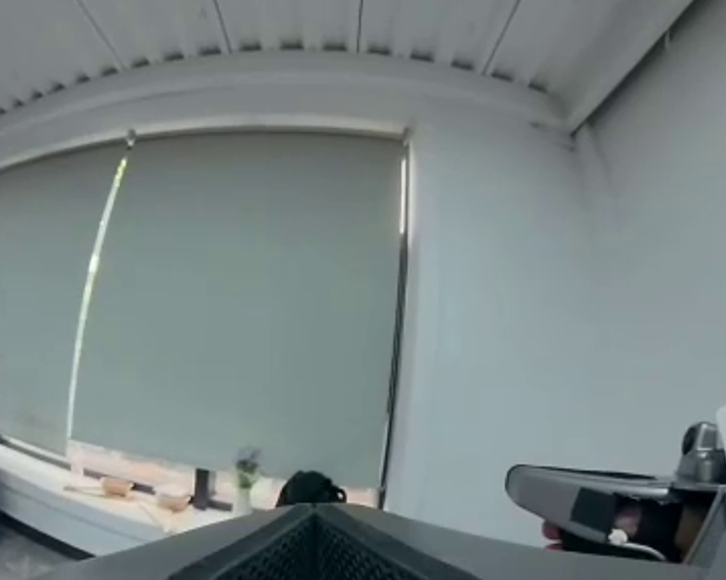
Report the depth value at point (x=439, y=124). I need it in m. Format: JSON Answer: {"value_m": 1.63}
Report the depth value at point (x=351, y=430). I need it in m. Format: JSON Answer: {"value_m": 1.30}
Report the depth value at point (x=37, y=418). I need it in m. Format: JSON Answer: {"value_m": 1.05}
